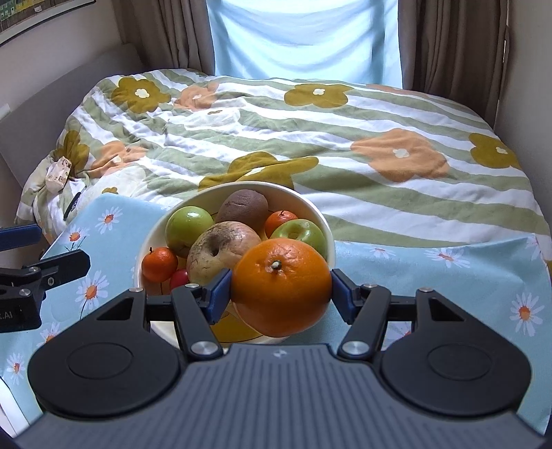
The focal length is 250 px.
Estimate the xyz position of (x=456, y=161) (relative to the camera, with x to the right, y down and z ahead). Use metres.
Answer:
(0.523, -0.150, 0.614)

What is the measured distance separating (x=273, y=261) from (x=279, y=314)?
2.5 cm

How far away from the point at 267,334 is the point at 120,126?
1153 millimetres

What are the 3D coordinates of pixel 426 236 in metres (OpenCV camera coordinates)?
(0.302, 0.049, 0.461)

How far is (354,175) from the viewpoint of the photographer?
0.588 m

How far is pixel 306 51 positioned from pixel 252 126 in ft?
2.500

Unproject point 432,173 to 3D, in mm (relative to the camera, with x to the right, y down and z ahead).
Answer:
(402, -101, 581)

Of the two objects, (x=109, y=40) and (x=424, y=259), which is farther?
(x=109, y=40)

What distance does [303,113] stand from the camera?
0.865 meters

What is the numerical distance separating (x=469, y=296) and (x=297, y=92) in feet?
3.204

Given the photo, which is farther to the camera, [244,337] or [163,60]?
[163,60]

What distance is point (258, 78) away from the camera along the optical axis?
143.6cm

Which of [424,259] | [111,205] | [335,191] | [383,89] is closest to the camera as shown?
[424,259]

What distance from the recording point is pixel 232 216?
0.262m

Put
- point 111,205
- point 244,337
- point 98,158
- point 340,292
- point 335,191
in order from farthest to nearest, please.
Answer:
point 98,158 > point 335,191 > point 111,205 > point 244,337 > point 340,292

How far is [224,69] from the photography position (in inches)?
57.53

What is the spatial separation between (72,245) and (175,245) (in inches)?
9.31

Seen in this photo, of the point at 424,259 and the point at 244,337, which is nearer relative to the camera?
the point at 244,337

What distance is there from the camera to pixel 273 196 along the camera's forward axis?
287 millimetres

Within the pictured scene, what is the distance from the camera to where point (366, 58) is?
1.175 m

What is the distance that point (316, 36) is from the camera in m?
1.162

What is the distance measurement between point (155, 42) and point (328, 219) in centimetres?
153.4

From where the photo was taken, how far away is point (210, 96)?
42.18 inches
